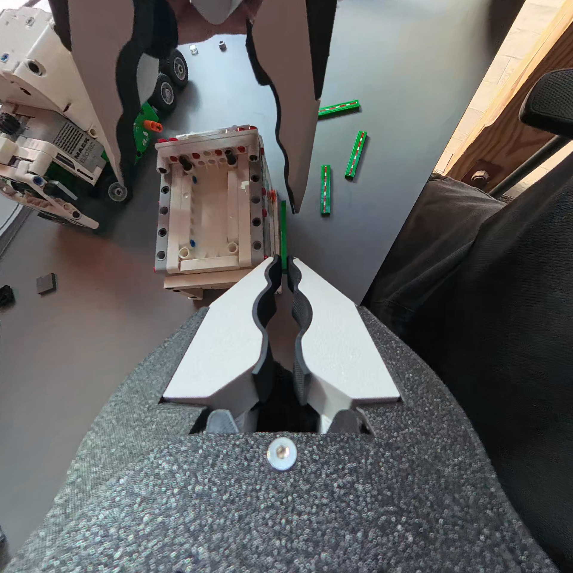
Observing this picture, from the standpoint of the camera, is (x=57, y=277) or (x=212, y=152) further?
(x=57, y=277)

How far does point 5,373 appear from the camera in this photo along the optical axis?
213 millimetres

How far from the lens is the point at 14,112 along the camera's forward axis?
0.178 metres

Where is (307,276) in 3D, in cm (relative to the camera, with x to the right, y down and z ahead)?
(1.0, -0.5, 11.6)

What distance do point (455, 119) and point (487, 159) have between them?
76.2cm

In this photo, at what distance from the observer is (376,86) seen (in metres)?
0.233

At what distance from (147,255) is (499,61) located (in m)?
1.642

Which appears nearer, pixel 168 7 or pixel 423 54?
pixel 168 7

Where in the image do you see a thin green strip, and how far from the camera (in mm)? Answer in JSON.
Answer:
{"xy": [283, 229], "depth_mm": 159}

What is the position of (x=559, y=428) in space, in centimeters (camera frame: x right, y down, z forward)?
(15.8, 8.2, 13.9)

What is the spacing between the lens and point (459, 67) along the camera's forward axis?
0.741ft

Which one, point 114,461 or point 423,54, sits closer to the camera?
point 114,461

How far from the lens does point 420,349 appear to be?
0.892 ft

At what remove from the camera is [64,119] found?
0.176 metres

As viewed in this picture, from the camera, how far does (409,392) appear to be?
66 mm

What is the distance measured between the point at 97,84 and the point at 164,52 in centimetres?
4.4

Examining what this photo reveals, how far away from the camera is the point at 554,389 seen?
0.143 m

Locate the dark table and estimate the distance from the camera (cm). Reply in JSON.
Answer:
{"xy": [93, 341], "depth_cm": 21.0}

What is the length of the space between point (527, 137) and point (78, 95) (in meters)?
0.966

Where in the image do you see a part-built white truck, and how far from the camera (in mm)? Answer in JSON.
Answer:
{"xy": [46, 139], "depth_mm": 171}
